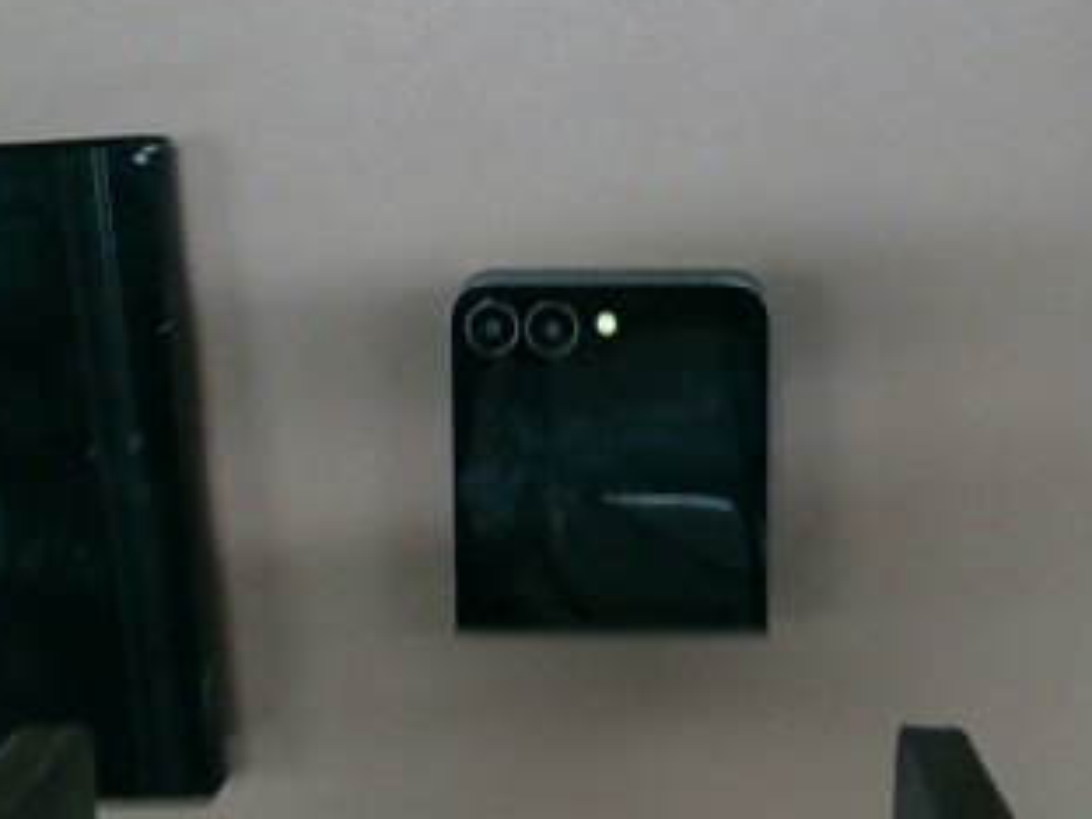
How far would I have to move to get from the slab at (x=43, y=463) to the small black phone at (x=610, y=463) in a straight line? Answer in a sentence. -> A string stretched from the slab at (x=43, y=463) to the small black phone at (x=610, y=463) would measure 0.130m.
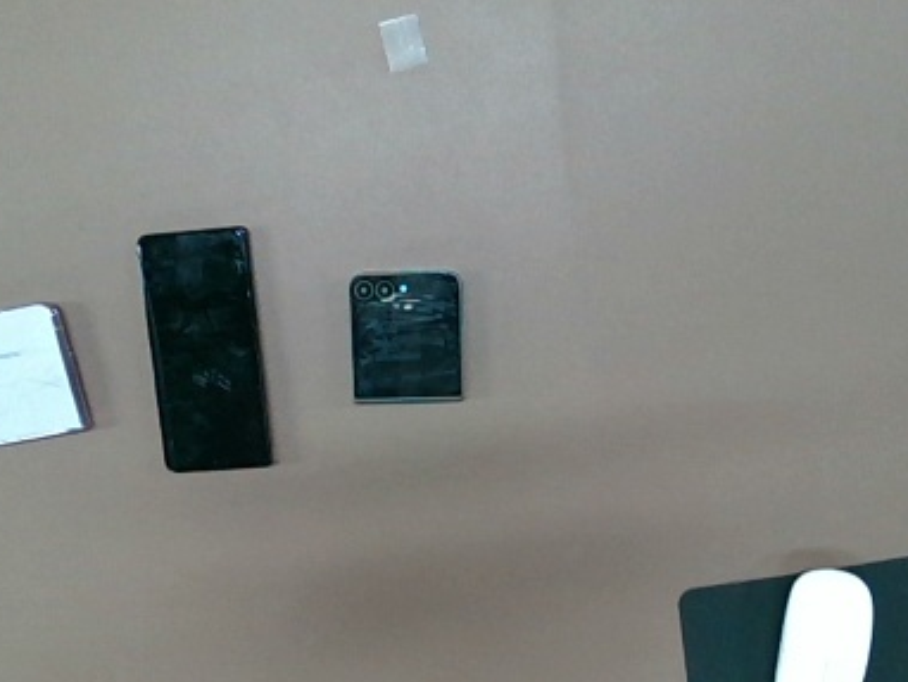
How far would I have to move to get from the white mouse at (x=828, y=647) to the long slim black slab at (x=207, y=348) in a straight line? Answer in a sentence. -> A string stretched from the white mouse at (x=828, y=647) to the long slim black slab at (x=207, y=348) would measure 0.460m.
